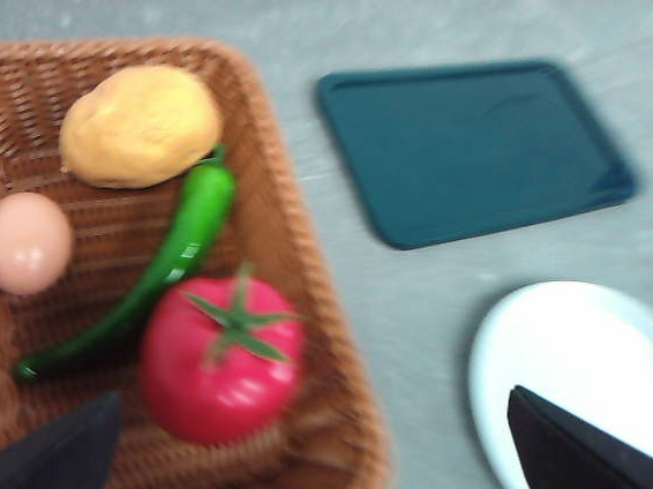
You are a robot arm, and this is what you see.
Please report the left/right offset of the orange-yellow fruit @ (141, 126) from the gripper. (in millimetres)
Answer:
left: 97 mm
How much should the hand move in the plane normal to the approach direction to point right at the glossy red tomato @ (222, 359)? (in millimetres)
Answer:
left: 43 mm, down: 44 mm
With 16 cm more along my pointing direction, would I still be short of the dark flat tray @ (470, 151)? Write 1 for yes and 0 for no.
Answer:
1
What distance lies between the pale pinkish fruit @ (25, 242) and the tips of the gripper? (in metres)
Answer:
0.213 m
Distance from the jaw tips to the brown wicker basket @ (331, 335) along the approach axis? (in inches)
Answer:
5.4 in
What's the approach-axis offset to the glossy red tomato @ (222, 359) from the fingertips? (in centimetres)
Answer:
10.0 cm
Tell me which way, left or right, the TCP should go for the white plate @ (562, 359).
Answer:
right
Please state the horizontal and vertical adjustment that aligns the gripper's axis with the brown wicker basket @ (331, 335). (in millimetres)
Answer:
right: 7 mm, down: 52 mm
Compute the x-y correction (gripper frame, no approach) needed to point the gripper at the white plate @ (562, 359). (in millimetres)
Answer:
right: 170 mm, down: 111 mm
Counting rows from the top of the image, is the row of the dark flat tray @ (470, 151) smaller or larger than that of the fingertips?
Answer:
smaller
